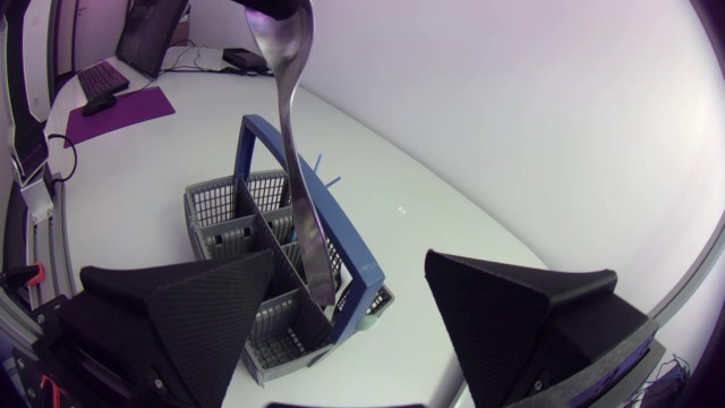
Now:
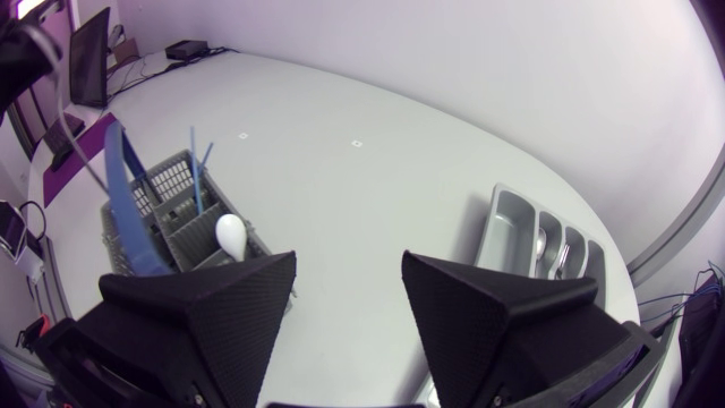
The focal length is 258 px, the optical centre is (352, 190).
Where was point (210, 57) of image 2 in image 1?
[267, 76]
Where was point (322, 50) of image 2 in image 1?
[377, 112]
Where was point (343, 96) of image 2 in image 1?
[390, 163]
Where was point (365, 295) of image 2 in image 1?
[402, 338]
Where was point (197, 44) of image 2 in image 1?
[258, 59]
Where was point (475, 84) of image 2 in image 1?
[501, 182]
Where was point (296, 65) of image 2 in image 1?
[348, 117]
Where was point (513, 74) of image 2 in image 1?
[535, 181]
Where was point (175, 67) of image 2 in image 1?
[230, 71]
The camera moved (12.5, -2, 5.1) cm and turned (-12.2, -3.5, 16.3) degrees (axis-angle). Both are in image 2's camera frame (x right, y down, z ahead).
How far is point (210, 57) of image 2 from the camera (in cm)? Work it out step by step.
Same point in image 1: (267, 76)
Lens distortion: too large to triangulate
Depth by eye ≈ 83.8 cm
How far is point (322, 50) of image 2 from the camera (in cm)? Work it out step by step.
Same point in image 1: (377, 112)
Lens distortion: too large to triangulate
Depth by eye ≈ 70.4 cm
